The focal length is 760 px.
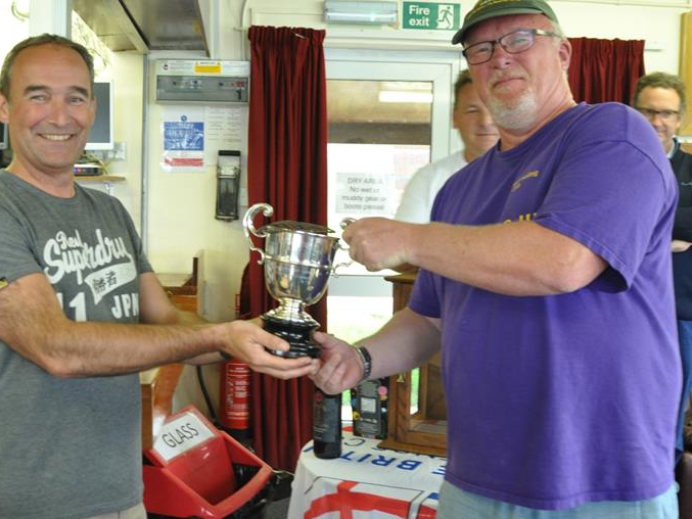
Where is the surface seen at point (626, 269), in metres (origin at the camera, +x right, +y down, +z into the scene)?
(0.44, 0.02, 1.22)

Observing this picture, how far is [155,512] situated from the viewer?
7.92ft

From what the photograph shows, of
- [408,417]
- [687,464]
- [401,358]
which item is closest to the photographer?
[401,358]

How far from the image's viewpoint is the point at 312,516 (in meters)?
2.20

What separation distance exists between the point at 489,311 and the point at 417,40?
144 inches

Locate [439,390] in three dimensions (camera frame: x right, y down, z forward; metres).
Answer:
(0.32, 0.46, 2.63)

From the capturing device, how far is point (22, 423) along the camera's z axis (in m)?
1.41

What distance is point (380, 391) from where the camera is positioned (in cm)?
260

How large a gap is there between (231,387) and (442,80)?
2.33 m

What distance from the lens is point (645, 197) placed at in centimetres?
124

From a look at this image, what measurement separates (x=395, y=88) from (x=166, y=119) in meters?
1.46

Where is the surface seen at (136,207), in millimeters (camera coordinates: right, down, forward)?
(-1303, -321, 4668)

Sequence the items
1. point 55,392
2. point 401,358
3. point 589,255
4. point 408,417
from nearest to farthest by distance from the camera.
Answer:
1. point 589,255
2. point 55,392
3. point 401,358
4. point 408,417

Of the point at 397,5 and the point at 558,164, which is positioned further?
the point at 397,5

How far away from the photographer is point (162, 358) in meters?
1.46

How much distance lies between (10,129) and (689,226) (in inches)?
94.8

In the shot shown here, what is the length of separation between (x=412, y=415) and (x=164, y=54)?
9.93ft

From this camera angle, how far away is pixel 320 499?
2.20 metres

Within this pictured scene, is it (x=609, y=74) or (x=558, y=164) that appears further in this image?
(x=609, y=74)

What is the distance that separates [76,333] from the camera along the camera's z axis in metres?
1.38

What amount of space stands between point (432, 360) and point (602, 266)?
55.9 inches

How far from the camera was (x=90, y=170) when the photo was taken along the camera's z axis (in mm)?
4405

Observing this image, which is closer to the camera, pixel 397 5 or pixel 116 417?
pixel 116 417
